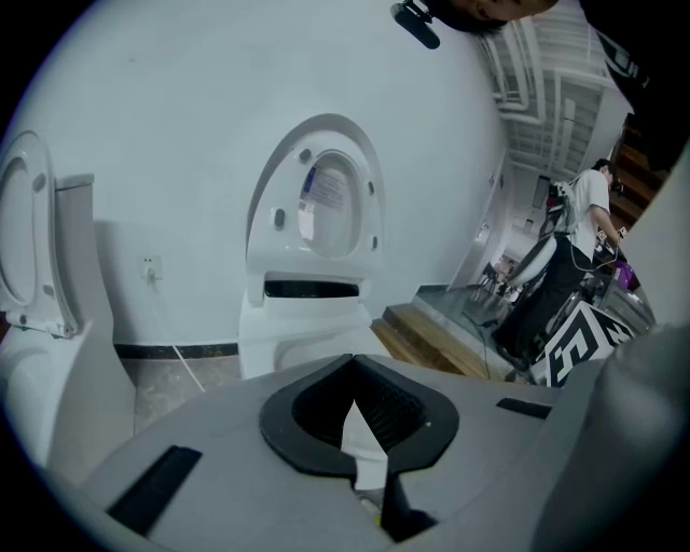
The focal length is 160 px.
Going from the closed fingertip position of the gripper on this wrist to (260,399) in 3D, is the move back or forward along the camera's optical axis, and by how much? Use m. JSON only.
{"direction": "back", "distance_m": 0.056}

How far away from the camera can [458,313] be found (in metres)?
1.339

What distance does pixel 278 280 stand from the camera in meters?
0.394

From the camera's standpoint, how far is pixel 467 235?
1.517m

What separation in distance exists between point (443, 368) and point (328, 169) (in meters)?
1.173

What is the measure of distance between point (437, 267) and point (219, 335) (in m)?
1.644

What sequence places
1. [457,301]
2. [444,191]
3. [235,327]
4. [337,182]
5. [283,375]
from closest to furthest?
[283,375], [337,182], [235,327], [444,191], [457,301]

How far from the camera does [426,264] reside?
1.251m

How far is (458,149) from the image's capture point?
82.3 cm

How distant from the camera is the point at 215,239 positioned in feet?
1.376

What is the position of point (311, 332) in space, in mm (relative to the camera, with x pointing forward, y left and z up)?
(419, 99, -157)

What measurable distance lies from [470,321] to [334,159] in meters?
1.614

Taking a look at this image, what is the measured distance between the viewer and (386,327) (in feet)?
3.764

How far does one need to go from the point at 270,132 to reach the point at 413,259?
3.483 feet

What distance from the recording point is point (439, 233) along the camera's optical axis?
1147 millimetres

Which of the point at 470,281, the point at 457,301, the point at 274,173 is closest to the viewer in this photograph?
the point at 274,173

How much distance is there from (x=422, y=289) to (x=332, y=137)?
1369 mm

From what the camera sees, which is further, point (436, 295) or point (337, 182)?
point (436, 295)

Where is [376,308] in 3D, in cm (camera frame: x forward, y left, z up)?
(114.3, -20.7, -24.8)

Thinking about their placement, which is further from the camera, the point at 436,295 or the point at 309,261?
the point at 436,295

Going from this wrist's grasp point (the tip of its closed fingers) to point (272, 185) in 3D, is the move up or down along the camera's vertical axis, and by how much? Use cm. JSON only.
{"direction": "up", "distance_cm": 24.8}

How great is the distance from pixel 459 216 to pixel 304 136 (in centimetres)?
141.3

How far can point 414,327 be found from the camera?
3.508 ft

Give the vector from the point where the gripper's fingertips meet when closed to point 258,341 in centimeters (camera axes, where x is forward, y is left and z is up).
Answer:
(22.7, 21.7, -10.3)

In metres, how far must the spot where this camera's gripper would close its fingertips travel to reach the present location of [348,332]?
0.428

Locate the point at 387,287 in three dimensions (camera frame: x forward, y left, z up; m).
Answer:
(1.084, -0.269, -0.087)
